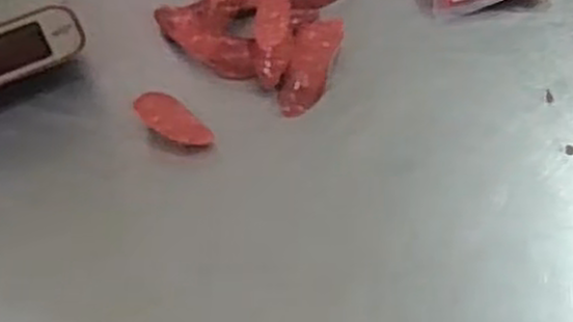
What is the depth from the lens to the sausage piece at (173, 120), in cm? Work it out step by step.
Edges: (142, 94), (202, 149)
Real span across the line of sight ~ 7.3 cm
Span in the image = sqrt((202 - 142)**2 + (149 - 94)**2) = 81 px
Focal length ~ 810 px
Depth = focal length * real span / span in the image = 810 * 7.3 / 81 = 73.0 cm
